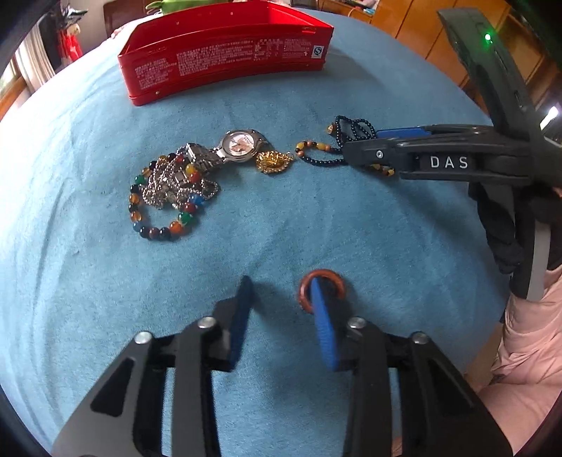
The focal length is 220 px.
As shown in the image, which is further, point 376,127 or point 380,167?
point 376,127

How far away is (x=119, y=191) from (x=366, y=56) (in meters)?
0.447

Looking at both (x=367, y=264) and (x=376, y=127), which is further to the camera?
(x=376, y=127)

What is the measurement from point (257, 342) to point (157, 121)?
0.200 metres

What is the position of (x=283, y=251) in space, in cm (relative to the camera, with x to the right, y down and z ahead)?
(0.1, 1.2, 13.3)

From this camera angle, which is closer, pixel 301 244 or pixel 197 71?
pixel 301 244

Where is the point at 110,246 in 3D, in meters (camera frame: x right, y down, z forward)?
(-0.119, 0.011, 0.115)

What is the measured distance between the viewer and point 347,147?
154 mm

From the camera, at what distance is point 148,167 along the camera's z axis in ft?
0.455

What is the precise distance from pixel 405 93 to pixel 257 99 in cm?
24.9

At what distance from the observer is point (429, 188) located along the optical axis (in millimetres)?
175

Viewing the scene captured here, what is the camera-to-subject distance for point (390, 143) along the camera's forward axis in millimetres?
120

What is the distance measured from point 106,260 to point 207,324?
0.101 metres

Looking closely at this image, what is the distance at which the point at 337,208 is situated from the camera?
150 mm

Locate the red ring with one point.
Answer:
(322,290)

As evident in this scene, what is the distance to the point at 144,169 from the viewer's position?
0.444 ft

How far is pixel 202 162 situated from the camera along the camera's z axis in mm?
135

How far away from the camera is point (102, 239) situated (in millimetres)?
115
